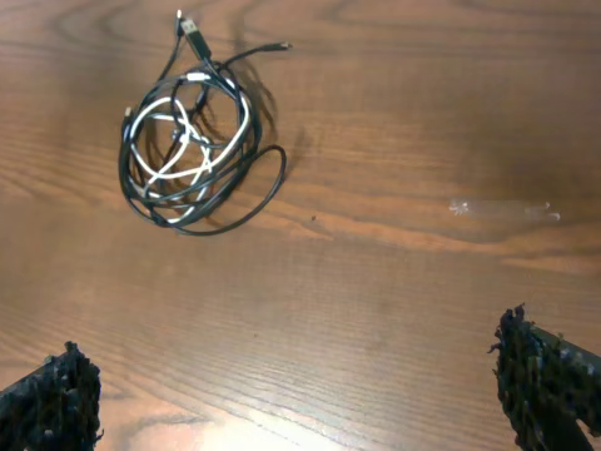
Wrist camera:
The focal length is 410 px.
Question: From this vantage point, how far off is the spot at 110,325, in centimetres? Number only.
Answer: 41.1

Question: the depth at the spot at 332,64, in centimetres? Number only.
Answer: 42.2

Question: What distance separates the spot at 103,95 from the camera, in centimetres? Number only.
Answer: 49.3

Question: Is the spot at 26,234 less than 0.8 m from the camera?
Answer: Yes

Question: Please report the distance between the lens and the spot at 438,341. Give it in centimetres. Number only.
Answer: 33.5

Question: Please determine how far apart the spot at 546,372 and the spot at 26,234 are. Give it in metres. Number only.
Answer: 0.541

